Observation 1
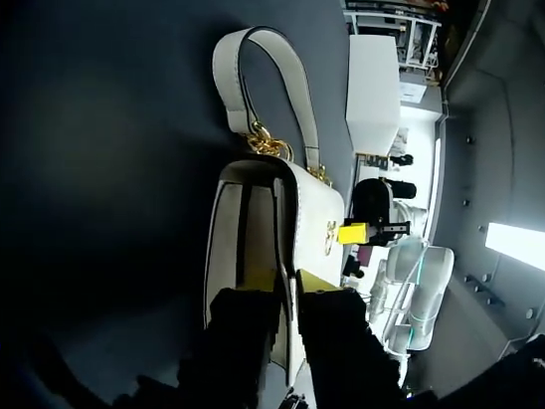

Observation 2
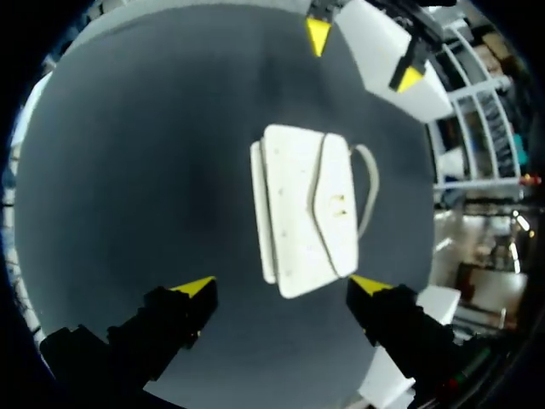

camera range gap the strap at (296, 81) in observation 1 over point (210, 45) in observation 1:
8 cm
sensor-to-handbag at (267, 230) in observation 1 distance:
11 cm
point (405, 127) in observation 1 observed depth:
457 cm
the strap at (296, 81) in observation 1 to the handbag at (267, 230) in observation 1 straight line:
14 cm
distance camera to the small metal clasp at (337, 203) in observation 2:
22 cm
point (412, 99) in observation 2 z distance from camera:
33 cm
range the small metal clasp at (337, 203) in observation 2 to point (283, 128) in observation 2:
11 cm
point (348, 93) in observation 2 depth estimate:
31 cm
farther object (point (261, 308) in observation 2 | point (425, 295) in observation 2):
point (425, 295) in observation 2
